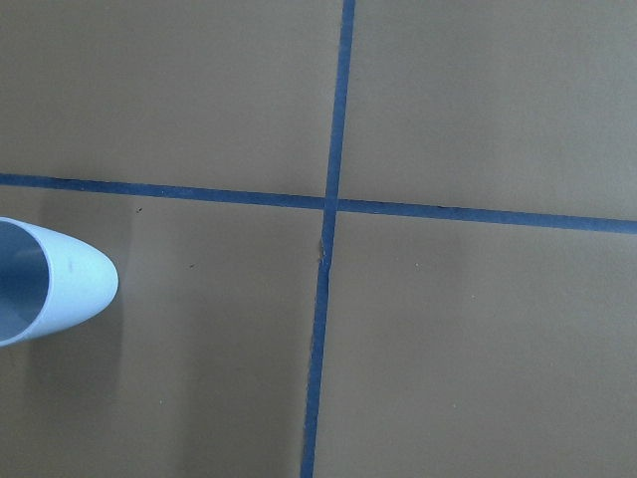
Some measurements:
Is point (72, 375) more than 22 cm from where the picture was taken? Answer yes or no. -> yes
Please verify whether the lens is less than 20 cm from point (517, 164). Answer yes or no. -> no
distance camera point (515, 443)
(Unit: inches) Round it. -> About 14 in.
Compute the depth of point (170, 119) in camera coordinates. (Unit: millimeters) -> Approximately 388 mm.
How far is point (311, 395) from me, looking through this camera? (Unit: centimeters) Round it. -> 36 cm.
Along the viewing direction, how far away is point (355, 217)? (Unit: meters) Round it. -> Somewhere near 0.37 m.
